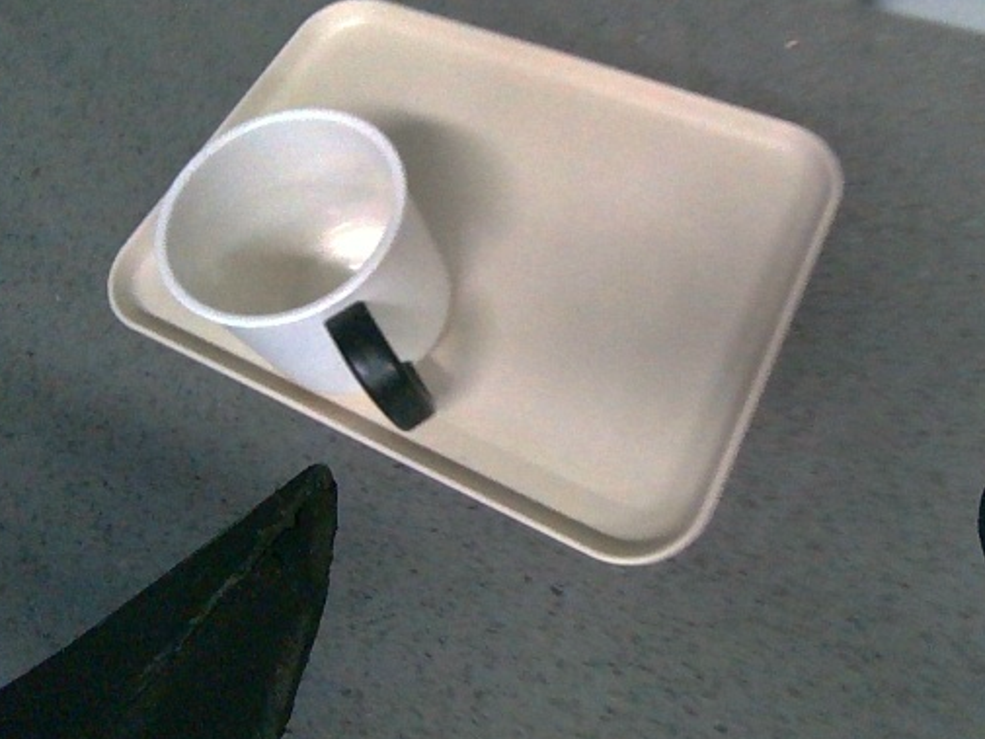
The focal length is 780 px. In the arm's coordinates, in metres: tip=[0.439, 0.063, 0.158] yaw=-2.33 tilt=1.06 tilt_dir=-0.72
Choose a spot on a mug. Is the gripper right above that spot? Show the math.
Mug: pixel (293, 240)
Going straight down, the gripper lands at: (655, 674)
Error right in the image ≈ -0.162 m
Error up in the image ≈ 0.180 m
Image right, in the arm's axes = (cos(yaw), sin(yaw)) = (cos(-2.33), sin(-2.33)) = (-0.688, -0.725)
Image up, in the arm's axes = (-sin(yaw), cos(yaw)) = (0.725, -0.688)
Move = error right × image right + error up × image up = -0.162 × (-0.688, -0.725) + 0.180 × (0.725, -0.688) = (0.242, -0.006) m
Goal = tip + move = (0.439, 0.063) + (0.242, -0.006) = (0.681, 0.057) m
Distance to move = √(0.242² + (-0.006)²) = 0.242 m
Lined up (within 0.02 m)? 0.242 ≥ 0.02, so no
